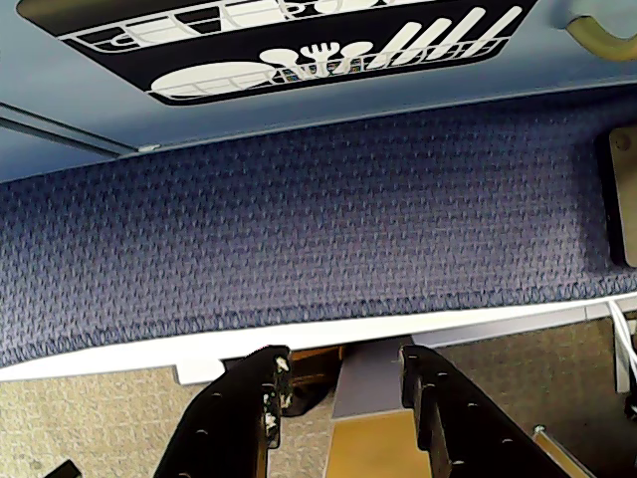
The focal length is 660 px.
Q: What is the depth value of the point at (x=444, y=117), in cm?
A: 18.6 centimeters
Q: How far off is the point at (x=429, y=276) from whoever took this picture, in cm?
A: 18.9 centimeters
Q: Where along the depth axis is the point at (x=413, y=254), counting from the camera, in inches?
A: 7.4 inches
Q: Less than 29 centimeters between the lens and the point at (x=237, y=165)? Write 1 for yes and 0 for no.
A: 1
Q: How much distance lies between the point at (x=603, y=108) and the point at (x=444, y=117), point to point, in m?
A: 0.046 meters
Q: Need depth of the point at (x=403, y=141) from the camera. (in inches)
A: 7.3 inches
